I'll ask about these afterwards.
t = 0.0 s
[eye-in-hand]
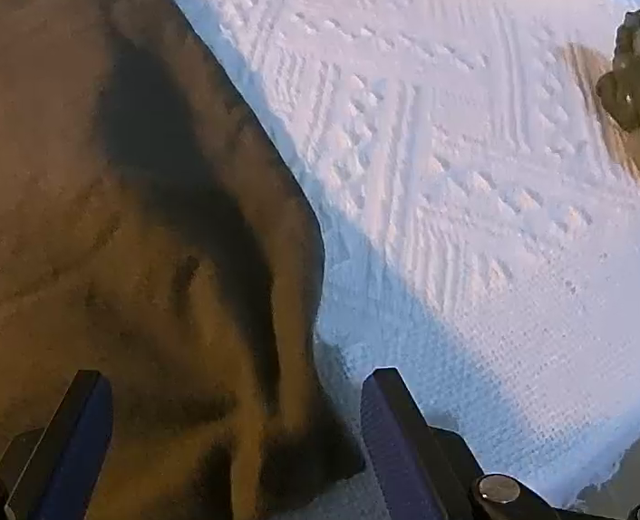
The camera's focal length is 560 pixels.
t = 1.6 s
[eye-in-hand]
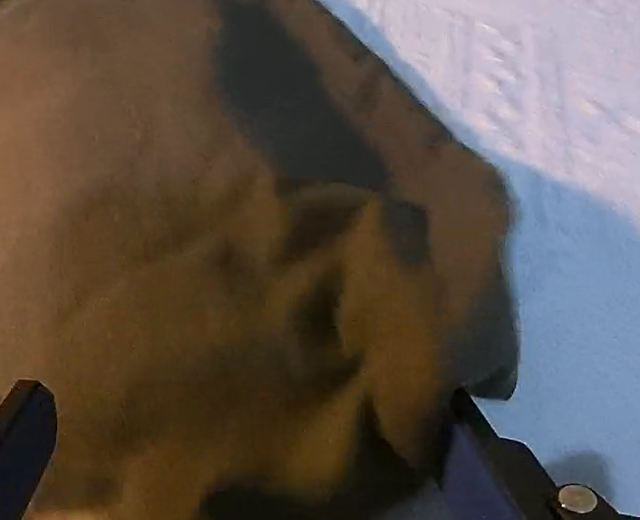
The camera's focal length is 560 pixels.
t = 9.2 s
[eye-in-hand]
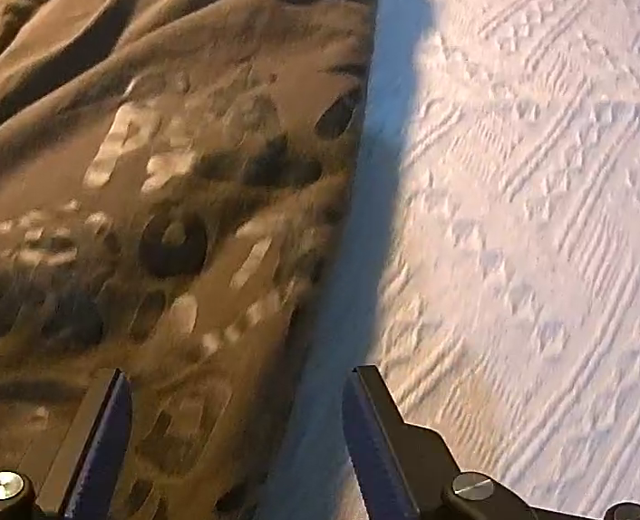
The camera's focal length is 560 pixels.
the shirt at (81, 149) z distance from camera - 0.205 m.
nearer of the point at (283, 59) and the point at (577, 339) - The point at (577, 339).
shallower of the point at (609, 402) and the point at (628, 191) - The point at (609, 402).
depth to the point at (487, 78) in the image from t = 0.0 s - 0.212 m.
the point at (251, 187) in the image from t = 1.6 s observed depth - 0.157 m.
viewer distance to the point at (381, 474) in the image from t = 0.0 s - 0.106 m.
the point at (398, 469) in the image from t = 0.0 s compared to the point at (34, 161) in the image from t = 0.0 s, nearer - The point at (398, 469) in the image from t = 0.0 s.
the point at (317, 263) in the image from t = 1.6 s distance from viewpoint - 0.141 m.
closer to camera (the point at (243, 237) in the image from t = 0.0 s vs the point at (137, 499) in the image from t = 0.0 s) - The point at (137, 499) in the image from t = 0.0 s.
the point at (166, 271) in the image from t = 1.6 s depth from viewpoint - 0.149 m.
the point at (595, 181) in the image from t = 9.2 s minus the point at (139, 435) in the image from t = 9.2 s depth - 0.059 m.
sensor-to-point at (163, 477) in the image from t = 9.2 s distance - 0.142 m.
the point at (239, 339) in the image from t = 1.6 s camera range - 0.133 m.
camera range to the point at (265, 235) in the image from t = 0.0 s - 0.172 m.
